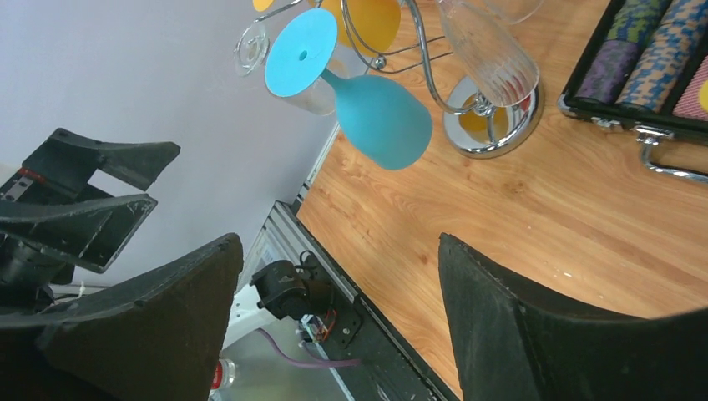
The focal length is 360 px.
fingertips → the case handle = 38.1 cm
